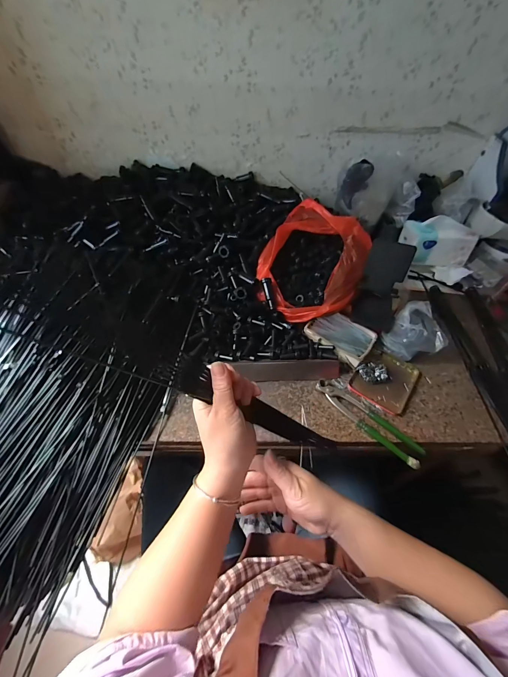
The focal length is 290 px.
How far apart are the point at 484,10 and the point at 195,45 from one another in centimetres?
55.3

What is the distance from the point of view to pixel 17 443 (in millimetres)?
410

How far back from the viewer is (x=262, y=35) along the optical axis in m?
0.572

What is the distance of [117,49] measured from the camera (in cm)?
59.0

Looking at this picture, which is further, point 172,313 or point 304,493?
point 172,313

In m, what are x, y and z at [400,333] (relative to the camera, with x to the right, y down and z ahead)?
(0.290, -0.010, 0.579)

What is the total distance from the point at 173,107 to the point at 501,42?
2.260ft

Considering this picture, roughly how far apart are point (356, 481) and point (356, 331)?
332 mm

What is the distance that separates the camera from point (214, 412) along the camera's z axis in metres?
0.297

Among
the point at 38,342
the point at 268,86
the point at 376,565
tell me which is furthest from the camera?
the point at 268,86

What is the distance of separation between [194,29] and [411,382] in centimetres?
80.0

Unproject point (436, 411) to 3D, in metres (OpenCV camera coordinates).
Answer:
(0.329, 0.131, 0.525)

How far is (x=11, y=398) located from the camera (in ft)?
1.405

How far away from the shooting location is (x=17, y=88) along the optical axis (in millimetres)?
642

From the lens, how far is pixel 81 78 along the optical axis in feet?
2.032

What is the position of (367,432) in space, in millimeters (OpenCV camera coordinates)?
(192, 158, 494)

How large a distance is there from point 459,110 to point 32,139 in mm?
1019

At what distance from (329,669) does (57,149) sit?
3.392 ft

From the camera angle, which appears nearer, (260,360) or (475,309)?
(260,360)

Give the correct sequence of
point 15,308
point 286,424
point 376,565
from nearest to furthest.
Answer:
point 376,565, point 286,424, point 15,308

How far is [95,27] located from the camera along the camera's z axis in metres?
0.565

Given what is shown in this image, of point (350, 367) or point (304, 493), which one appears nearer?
point (304, 493)

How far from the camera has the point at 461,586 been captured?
29.2cm
